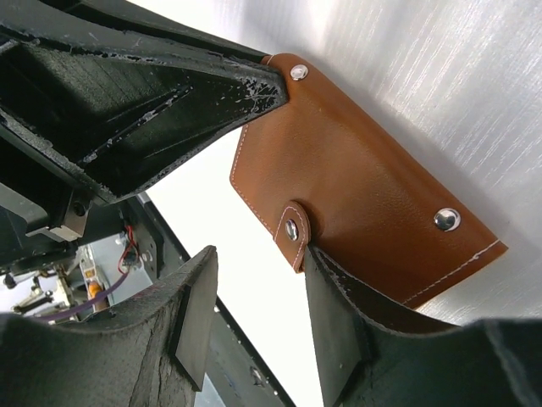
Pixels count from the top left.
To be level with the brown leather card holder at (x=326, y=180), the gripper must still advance 9 mm.
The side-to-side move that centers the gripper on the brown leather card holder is 25 mm right.
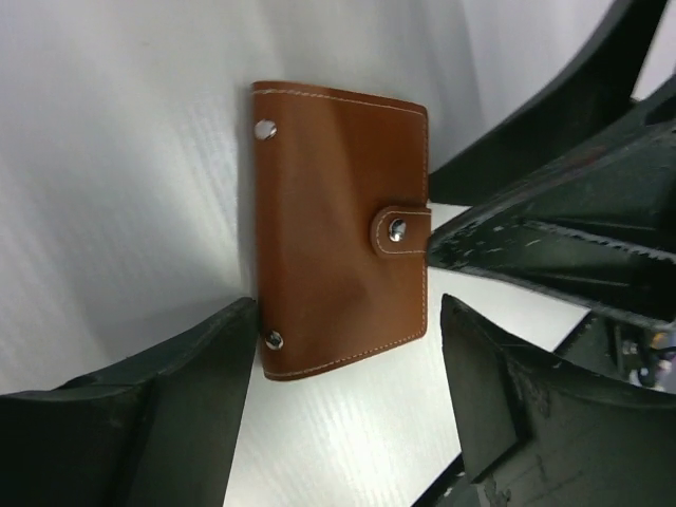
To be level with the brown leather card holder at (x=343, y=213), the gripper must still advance 29 mm.
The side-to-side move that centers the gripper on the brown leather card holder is 1 mm left.
